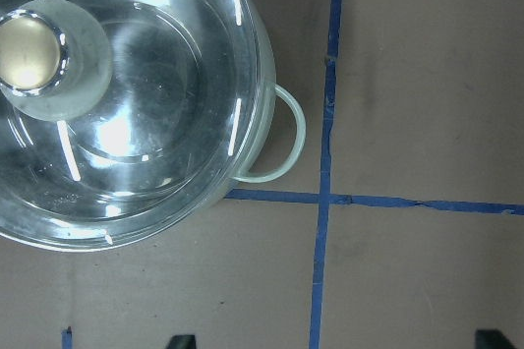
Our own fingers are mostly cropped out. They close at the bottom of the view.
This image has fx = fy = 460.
Q: What planar move lines the claw up with the lid at (x=143, y=66), no forward motion?
A: left by 13.8cm, up by 12.3cm
Q: how far to strafe and how far to raise or lower to aim at the beige knob
A: left by 15.3cm, up by 11.5cm
Q: How much does the wrist need to advance for the fingertips to be even with the lid at (x=143, y=66)?
A: about 22.4cm
Q: How much does the wrist need to advance for the fingertips to be even with the beige knob?
A: about 8.7cm
